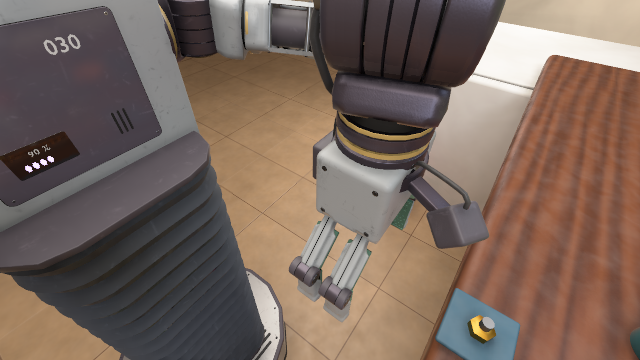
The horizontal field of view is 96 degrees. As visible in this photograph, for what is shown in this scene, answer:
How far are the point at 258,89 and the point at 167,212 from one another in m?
2.851

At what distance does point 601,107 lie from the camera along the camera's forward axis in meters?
1.046

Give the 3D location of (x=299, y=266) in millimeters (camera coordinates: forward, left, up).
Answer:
(229, 16, -69)

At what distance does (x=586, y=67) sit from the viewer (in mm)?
1312

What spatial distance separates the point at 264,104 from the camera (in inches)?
112.48

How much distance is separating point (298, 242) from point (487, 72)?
1334 mm

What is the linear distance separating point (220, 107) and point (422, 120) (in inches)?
114.72

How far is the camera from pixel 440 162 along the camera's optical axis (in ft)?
5.792

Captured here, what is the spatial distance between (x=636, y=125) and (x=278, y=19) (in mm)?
1226

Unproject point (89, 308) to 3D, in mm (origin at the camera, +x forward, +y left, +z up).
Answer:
(437, 350, -195)

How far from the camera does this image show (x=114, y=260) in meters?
0.408

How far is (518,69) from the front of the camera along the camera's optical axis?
144.3 cm

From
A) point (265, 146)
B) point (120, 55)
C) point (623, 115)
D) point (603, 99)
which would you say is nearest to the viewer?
point (120, 55)

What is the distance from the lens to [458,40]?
117 millimetres

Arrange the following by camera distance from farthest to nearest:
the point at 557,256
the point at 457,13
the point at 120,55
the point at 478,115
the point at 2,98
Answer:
the point at 478,115, the point at 557,256, the point at 120,55, the point at 2,98, the point at 457,13

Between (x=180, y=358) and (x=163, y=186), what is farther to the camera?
(x=180, y=358)

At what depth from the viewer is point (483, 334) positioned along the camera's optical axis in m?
0.453

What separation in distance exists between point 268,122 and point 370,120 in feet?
8.391

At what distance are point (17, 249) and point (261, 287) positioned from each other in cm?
96.3

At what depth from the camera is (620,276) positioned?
1.840 feet

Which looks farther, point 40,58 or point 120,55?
point 120,55

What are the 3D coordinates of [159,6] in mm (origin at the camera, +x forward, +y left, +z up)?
(421, 235, 254)
